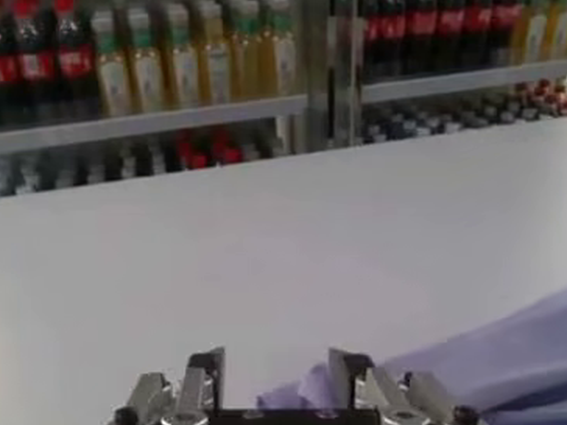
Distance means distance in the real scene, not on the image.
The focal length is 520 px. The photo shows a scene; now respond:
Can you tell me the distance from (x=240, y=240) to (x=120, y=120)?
67.6 cm

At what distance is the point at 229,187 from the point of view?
55.5 centimetres

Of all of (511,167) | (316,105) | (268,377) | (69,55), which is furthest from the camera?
(316,105)

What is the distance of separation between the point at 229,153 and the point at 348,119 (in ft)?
0.89

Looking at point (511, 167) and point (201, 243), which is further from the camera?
point (511, 167)

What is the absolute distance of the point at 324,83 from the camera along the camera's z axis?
42.34 inches

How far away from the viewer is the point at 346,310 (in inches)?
14.44

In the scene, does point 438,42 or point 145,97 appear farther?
point 438,42

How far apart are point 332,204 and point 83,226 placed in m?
0.24

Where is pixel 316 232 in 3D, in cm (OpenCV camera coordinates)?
(2.9, 1.9, 46.6)

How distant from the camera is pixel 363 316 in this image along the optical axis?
0.36 metres

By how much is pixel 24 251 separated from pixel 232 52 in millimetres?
748

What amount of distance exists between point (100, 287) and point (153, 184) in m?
0.19

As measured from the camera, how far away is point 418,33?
118.5 cm

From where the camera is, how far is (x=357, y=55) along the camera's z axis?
1.04 metres

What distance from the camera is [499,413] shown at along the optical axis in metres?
0.28

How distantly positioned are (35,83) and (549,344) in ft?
3.21

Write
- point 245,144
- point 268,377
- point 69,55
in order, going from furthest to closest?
point 245,144 > point 69,55 > point 268,377

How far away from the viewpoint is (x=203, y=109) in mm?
1072

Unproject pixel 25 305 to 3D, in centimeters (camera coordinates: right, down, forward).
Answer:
(-19.8, 7.1, 37.7)

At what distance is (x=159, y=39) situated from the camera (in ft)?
3.44

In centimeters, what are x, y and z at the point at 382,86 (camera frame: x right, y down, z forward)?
(21.7, -27.9, 117.4)

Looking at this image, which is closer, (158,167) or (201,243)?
(201,243)
